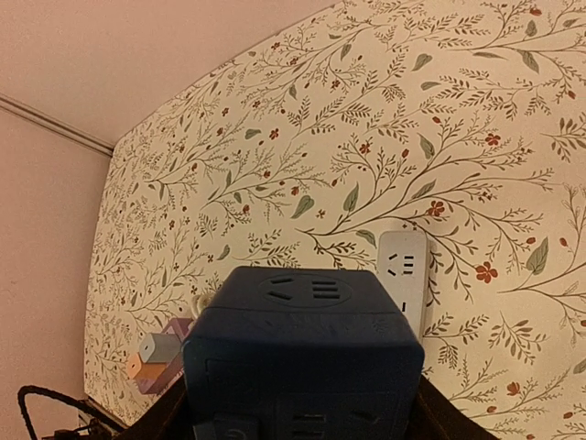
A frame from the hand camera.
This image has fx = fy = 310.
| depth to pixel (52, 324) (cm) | 60.2 |
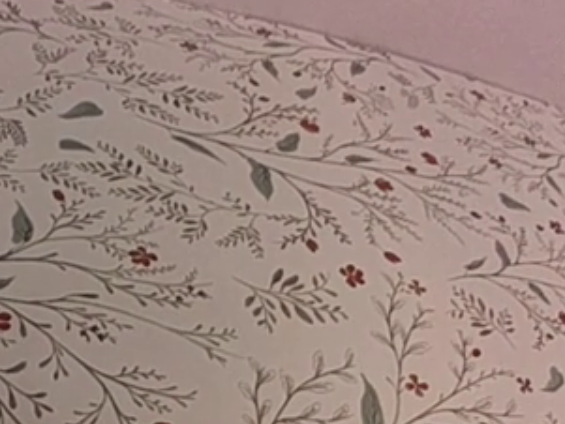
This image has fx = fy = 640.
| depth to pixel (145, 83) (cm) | 46.8 |
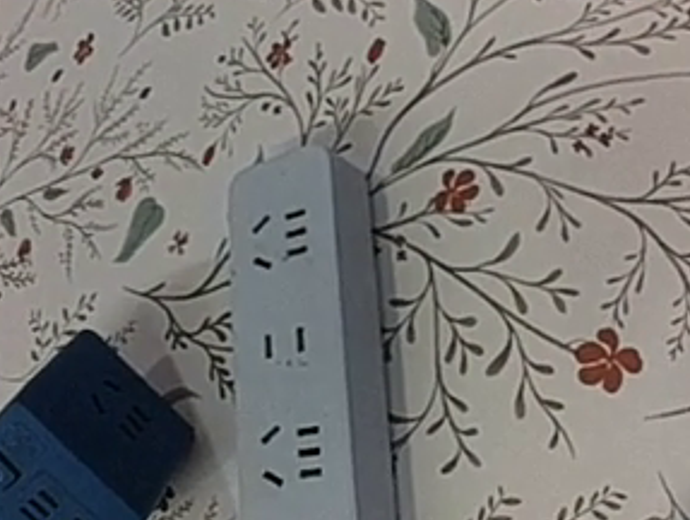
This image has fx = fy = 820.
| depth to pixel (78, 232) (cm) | 37.5 |
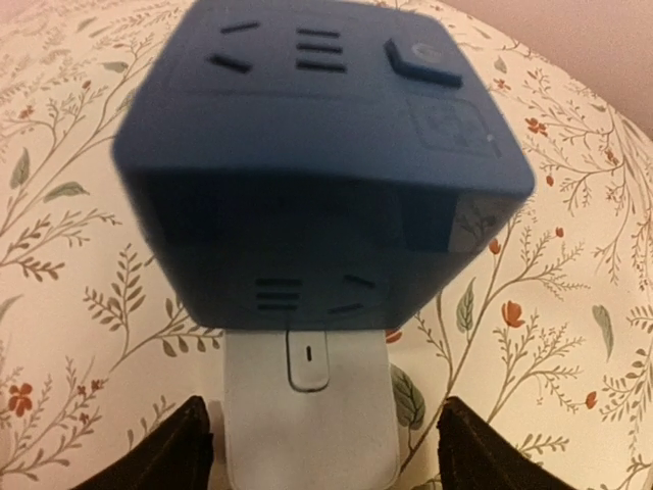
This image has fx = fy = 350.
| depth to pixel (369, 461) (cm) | 7.3 |
